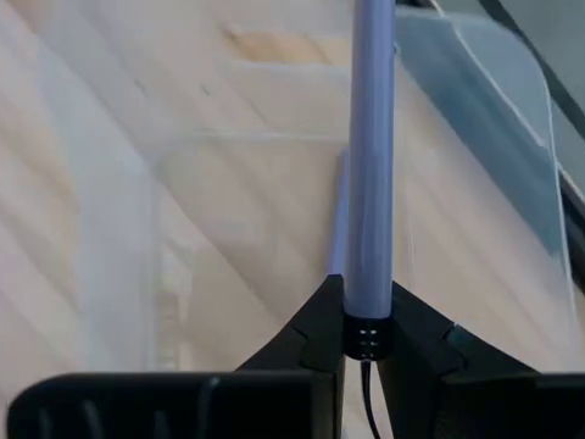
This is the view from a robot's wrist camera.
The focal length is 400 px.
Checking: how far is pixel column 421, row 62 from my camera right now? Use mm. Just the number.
210

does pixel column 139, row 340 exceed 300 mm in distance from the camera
No.

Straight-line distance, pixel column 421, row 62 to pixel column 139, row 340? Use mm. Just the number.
194

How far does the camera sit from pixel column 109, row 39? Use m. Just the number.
0.182

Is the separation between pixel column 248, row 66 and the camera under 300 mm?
Yes.

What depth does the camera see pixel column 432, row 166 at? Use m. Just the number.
0.202

